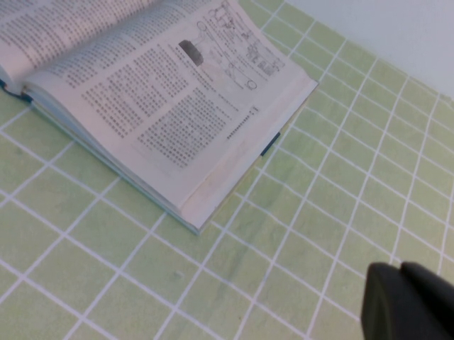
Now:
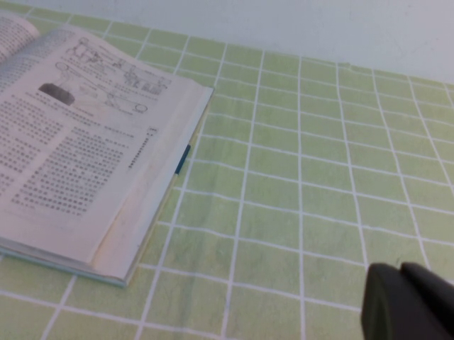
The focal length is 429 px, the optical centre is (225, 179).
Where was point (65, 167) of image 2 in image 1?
[181, 122]
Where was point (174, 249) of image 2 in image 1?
[240, 219]
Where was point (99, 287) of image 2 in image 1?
[180, 228]
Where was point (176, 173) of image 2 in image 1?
[261, 155]
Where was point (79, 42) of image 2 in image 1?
[221, 5]
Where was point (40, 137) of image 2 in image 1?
[169, 89]
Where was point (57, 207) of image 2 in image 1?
[168, 155]
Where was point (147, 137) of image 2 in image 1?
[248, 114]
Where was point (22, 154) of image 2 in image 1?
[153, 100]
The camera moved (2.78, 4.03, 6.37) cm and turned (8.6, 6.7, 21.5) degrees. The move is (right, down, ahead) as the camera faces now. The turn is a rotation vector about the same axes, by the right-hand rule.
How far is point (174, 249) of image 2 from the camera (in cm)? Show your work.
Same point in image 1: (240, 219)
Lens distortion: small
Without the rotation = (240, 219) rotated by (-8.6, -6.7, -21.5) degrees = (217, 285)
Parallax in x = 217 - 174 = 43 px
Pixels from centre = 217 - 225 = -8 px
Depth = (focal length × move right - pixels from centre × move ahead) / parallax = (429 × 2.78 - (-8) × 6.37) / 43 = (1192.62 - (-50.96)) / 43 = 1243.58 / 43 = 28.9 cm
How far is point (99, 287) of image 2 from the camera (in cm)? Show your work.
Same point in image 1: (180, 228)
Lens distortion: small
Without the rotation = (180, 228) rotated by (-8.6, -6.7, -21.5) degrees = (162, 318)
Parallax in x = 162 - 99 = 63 px
Pixels from centre = 162 - 225 = -63 px
Depth = (focal length × move right - pixels from centre × move ahead) / parallax = (429 × 2.78 - (-63) × 6.37) / 63 = (1192.62 - (-401.31)) / 63 = 1593.93 / 63 = 25.3 cm
